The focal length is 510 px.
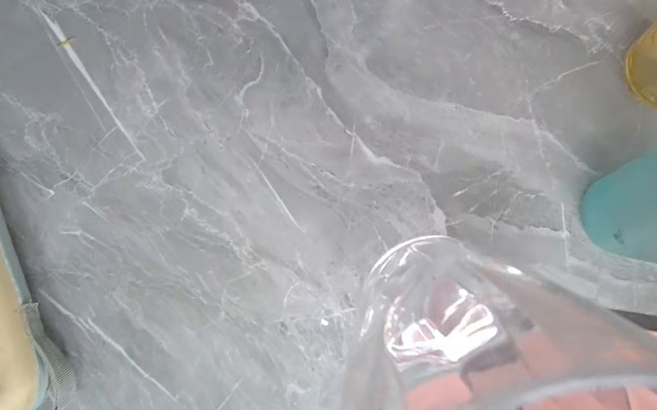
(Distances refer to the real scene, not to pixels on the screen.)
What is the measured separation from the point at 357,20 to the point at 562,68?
0.564 feet

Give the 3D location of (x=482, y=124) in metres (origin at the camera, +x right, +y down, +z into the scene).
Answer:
(0.123, -0.061, 0.405)

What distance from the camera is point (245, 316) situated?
38.2cm

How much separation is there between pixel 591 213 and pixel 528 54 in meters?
0.131

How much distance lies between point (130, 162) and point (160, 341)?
0.416 ft

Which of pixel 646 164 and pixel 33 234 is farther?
pixel 33 234

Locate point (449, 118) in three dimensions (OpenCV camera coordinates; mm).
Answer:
(97, -65, 404)

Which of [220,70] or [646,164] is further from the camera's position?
[220,70]

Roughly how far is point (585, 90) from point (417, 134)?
0.146 metres

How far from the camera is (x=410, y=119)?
403 millimetres

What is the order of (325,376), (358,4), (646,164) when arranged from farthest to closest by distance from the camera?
(358,4) > (325,376) > (646,164)

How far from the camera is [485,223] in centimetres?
39.7

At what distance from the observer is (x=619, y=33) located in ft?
1.372

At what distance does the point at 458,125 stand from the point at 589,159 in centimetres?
11.1

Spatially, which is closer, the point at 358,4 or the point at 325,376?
the point at 325,376

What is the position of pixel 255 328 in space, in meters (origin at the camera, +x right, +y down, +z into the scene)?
(-0.054, 0.086, 0.381)

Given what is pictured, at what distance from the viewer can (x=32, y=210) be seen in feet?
1.255

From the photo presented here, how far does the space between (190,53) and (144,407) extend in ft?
0.818

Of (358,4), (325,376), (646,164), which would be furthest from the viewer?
(358,4)

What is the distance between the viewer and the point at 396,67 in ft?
1.333

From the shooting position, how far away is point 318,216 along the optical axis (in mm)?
392

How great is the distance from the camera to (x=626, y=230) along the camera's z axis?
13.28 inches

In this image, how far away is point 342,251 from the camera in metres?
0.390
